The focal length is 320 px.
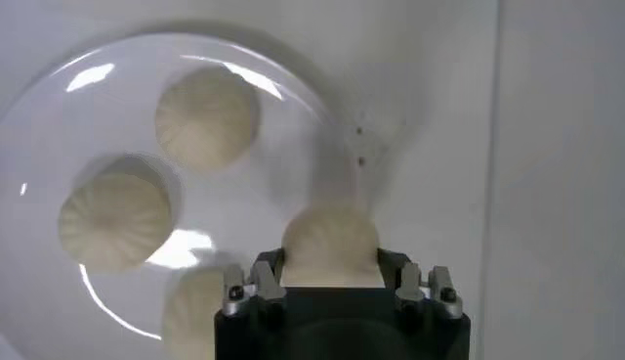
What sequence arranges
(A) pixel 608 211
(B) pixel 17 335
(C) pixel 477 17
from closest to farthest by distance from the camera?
(B) pixel 17 335 → (C) pixel 477 17 → (A) pixel 608 211

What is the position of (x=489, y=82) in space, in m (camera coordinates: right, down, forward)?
(0.205, -0.116, 0.375)

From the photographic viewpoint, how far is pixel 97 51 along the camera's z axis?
11.14 inches

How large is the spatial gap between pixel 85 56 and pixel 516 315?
1.786 feet

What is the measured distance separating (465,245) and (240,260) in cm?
26.1

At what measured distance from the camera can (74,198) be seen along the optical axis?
282 mm

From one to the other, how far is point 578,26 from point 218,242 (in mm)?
494

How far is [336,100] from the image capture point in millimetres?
340

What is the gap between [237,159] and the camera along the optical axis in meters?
0.319

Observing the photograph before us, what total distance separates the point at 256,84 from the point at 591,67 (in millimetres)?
414

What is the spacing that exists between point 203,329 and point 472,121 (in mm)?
364

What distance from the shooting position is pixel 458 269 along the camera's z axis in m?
0.381

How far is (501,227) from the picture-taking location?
385 mm

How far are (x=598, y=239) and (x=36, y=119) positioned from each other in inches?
25.23

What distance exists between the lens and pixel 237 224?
0.323 m

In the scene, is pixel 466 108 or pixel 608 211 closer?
pixel 466 108

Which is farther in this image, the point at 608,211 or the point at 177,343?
the point at 608,211

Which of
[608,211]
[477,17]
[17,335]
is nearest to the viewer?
[17,335]

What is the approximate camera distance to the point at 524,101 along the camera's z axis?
38.3 centimetres

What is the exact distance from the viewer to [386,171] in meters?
0.357

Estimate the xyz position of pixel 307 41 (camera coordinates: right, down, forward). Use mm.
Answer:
(-9, -145, 331)

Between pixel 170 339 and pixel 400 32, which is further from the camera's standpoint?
pixel 400 32

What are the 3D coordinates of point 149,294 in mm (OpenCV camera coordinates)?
(-161, 110, 308)
